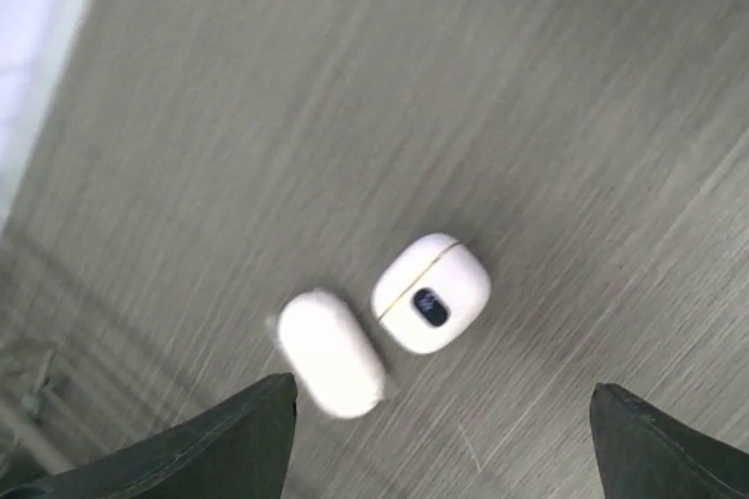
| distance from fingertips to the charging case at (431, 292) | 5 in |
